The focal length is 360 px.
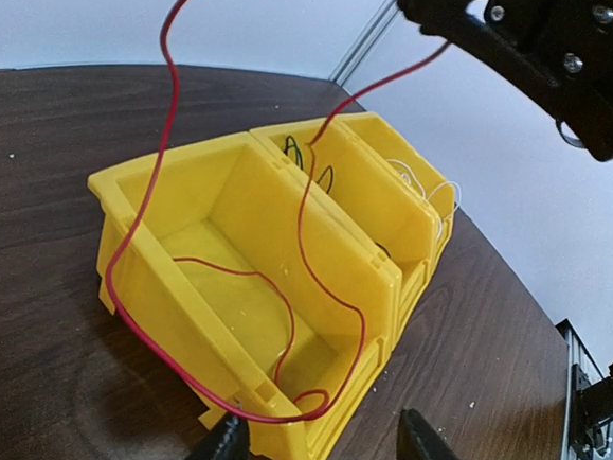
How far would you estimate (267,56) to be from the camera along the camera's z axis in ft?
1.820

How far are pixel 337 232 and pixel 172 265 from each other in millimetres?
107

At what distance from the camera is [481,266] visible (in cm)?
49.7

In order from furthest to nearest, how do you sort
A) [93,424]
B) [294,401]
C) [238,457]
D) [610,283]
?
[610,283], [294,401], [93,424], [238,457]

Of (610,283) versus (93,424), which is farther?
(610,283)

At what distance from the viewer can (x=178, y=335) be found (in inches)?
6.00

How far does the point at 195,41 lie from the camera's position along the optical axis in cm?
43.4

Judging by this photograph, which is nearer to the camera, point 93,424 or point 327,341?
point 93,424

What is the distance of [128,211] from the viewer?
142 millimetres

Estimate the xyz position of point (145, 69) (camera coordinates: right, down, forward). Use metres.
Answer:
(-0.193, -0.192, 0.369)

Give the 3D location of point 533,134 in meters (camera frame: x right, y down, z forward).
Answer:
(0.409, -0.178, 0.541)

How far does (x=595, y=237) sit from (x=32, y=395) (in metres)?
0.773

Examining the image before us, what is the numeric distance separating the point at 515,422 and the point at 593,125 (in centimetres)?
34.8

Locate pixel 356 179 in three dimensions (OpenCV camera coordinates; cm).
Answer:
(4.6, -4.7, 32.6)

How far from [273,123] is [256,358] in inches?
12.16

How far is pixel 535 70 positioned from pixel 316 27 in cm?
57.4

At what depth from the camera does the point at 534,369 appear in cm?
39.6

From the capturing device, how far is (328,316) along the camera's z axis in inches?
9.44

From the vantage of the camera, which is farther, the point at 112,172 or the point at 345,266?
the point at 345,266

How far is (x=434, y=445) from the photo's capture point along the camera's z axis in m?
0.067

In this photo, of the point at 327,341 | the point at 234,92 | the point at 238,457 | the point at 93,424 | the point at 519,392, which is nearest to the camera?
the point at 238,457

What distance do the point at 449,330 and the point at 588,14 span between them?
0.334m

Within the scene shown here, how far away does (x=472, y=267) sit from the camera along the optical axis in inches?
18.72
